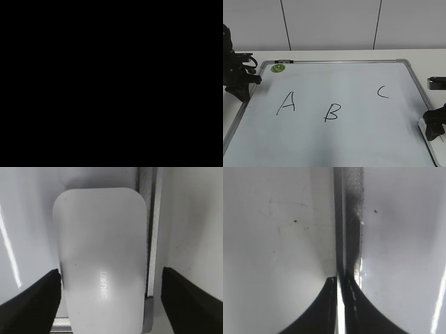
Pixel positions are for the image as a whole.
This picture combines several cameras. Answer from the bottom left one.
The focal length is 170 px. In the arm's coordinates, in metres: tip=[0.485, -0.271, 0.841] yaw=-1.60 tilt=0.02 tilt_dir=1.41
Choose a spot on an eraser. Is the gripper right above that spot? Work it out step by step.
Eraser: at (111, 272)
Spot straight below the gripper: (110, 277)
Gap right in the picture ~ 0.001 m
Gap up in the picture ~ 0.005 m
Picture right, in the arm's axes = (cos(yaw), sin(yaw)) = (cos(-1.60), sin(-1.60)) = (-0.029, -1.000)
Picture up, in the arm's axes = (-sin(yaw), cos(yaw)) = (1.000, -0.029)
Move = gap right * picture right + gap up * picture up = 0.001 * (-0.029, -1.000) + 0.005 * (1.000, -0.029) = (0.005, -0.001) m
New position = tip + move = (0.485, -0.271) + (0.005, -0.001) = (0.490, -0.272) m
Distance to move = sqrt(0.005**2 + (-0.001)**2) = 0.005 m
Lined up (within 0.02 m)? 0.005 < 0.02, so yes
